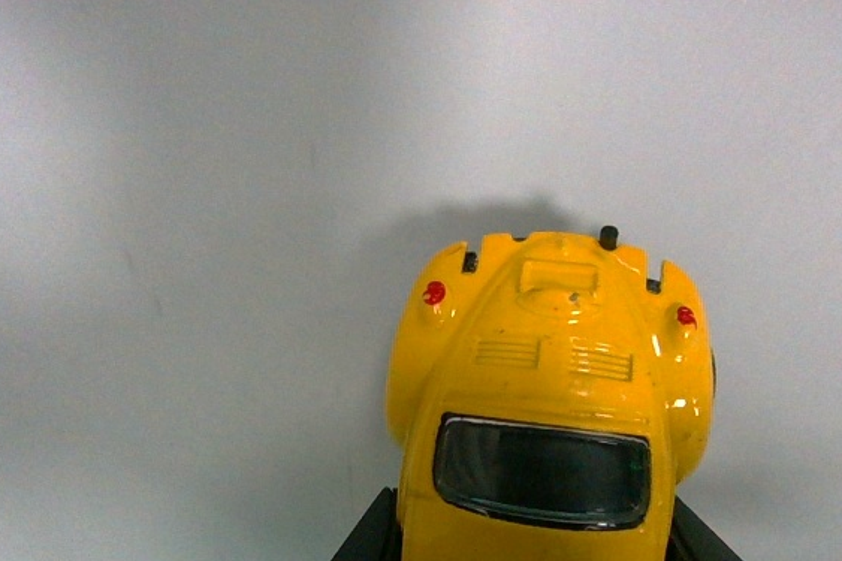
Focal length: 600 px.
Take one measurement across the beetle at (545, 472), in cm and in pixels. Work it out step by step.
Physical size ≈ 4.0 cm
Opposite edges: (401, 476), (694, 468)
Size in pixels = sqrt((694 - 401)^2 + (476 - 468)^2) = 293 px
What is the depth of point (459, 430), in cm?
7.3
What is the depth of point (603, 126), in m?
0.09
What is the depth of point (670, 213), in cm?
9.7
